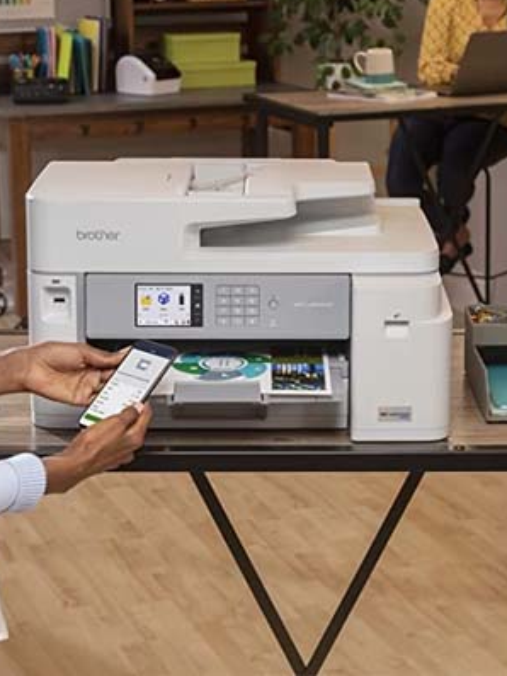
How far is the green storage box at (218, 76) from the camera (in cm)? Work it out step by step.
Edge pixels: (181, 76), (256, 73)
True size ≈ 27.0 cm
Apparent size = √((256 − 181)² + (76 − 73)²) = 75 px
Focal length ≈ 1520 px
Distance = focal length × true size / apparent size = 1520 × 27.0 / 75 = 547.2 cm
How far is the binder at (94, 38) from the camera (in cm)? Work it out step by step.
Edge pixels: (91, 17), (91, 92)
True size ≈ 26.3 cm
Apparent size = 92 − 17 = 75 px
Distance = focal length × true size / apparent size = 1520 × 26.3 / 75 = 533.0 cm
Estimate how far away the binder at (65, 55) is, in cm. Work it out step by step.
Edge pixels: (66, 29), (63, 79)
True size ≈ 17.6 cm
Apparent size = √((66 − 63)² + (79 − 29)²) = 50 px
Distance = focal length × true size / apparent size = 1520 × 17.6 / 50 = 535.0 cm
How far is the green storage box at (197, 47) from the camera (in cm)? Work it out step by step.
Edge pixels: (164, 50), (240, 48)
True size ≈ 27.5 cm
Apparent size = √((240 − 164)² + (50 − 48)²) = 76 px
Distance = focal length × true size / apparent size = 1520 × 27.5 / 76 = 550.0 cm
